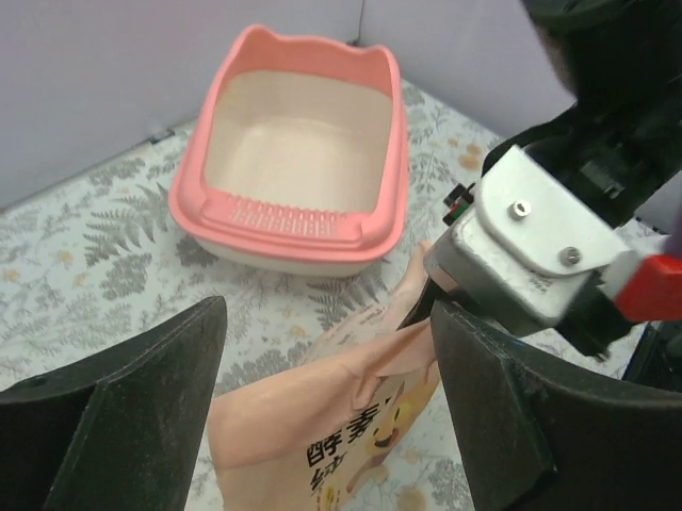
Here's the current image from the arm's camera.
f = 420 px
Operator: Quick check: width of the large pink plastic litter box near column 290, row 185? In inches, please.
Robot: 10.6 in
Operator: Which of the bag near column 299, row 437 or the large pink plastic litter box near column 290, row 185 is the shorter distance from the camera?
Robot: The bag
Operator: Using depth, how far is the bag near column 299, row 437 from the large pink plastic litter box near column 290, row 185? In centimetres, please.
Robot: 48.9 cm
